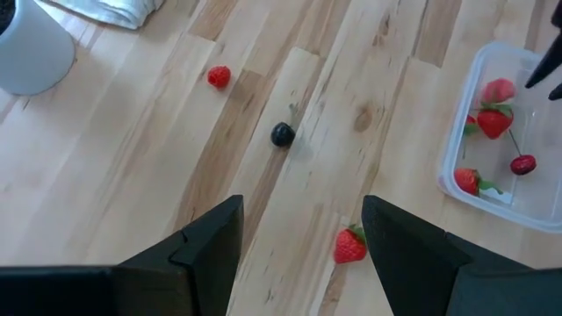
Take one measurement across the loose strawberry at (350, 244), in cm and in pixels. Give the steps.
True size ~ 3.3 cm
Endpoints: (350, 226), (350, 261)
Apparent size = 261 - 226 = 35 px
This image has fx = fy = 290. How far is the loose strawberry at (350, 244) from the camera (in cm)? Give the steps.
Distance from the camera = focal length * true size / apparent size = 290 * 3.3 / 35 = 27.3 cm
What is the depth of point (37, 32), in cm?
28.8
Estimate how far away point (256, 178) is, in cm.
31.0
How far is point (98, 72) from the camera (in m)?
0.33
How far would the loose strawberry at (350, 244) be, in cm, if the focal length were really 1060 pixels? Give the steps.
Distance from the camera = focal length * true size / apparent size = 1060 * 3.3 / 35 = 99.9 cm
